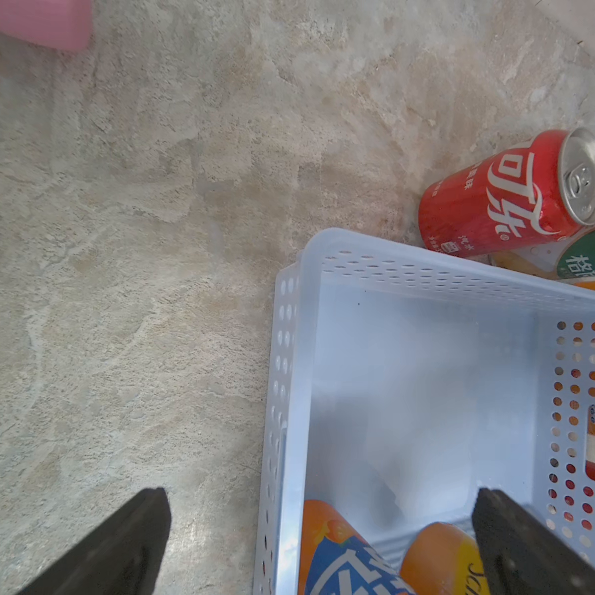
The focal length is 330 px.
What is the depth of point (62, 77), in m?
0.174
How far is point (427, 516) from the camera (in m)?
0.287
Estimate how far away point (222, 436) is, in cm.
21.1
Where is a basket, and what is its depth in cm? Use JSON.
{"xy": [443, 364], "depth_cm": 29.2}
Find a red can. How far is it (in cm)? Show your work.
Pixel: (526, 197)
Edge pixels: (495, 155), (536, 243)
Size in pixels = √((536 - 495)² + (243 - 155)²) = 97 px
Real size ≈ 6.0 cm
Depth = focal length · real size / size in pixels = 330 · 6.0 / 97 = 20.4 cm
